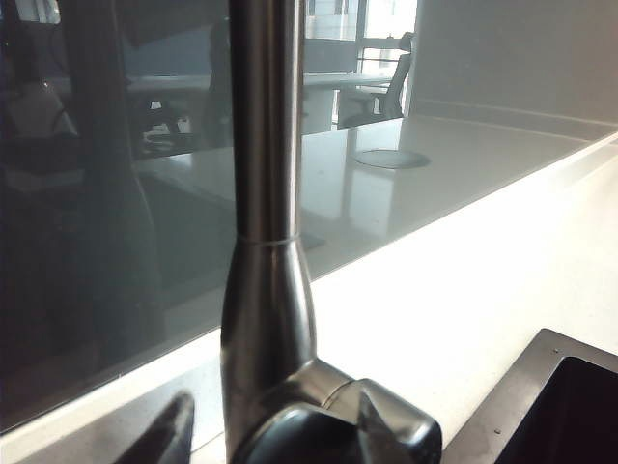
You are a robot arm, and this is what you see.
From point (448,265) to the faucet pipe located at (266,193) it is 33.7 cm.
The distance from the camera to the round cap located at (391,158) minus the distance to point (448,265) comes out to -9.9 cm.
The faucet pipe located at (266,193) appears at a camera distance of 15.6 cm.
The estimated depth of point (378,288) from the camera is 36.1 cm.
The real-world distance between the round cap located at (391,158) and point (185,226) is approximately 18.8 cm.
